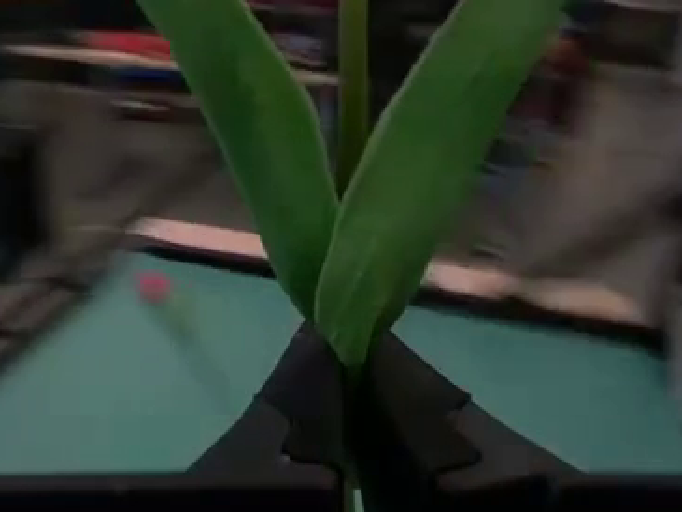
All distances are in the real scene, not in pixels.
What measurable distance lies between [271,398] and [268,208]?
4.1cm

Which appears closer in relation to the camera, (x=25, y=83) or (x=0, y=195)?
(x=0, y=195)

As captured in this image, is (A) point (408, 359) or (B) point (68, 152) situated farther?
(B) point (68, 152)

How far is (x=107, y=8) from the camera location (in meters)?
4.380

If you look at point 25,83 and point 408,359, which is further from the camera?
point 25,83

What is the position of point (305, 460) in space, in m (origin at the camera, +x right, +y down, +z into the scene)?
(-0.004, 0.020, 0.061)

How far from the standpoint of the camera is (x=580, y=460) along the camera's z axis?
0.611 metres

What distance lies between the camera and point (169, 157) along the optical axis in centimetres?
398.2

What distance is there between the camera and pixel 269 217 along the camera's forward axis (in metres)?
0.106

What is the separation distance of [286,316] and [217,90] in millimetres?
699

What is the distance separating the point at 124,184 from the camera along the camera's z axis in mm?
3507

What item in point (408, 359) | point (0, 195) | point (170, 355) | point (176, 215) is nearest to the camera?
point (408, 359)

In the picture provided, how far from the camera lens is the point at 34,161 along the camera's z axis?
253.4cm

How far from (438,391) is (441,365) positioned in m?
0.670

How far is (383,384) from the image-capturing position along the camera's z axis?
0.265ft

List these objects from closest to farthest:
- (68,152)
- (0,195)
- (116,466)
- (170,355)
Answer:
(116,466), (170,355), (0,195), (68,152)

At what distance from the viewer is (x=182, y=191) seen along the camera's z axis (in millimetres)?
3500

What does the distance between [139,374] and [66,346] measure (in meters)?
0.109

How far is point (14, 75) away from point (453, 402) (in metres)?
4.798

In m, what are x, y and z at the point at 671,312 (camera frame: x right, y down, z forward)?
(0.389, 0.067, 0.745)

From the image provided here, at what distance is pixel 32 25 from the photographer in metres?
3.980

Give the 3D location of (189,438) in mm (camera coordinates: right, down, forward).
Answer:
(-150, 180, 590)

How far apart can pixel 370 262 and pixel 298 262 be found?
0.045 feet
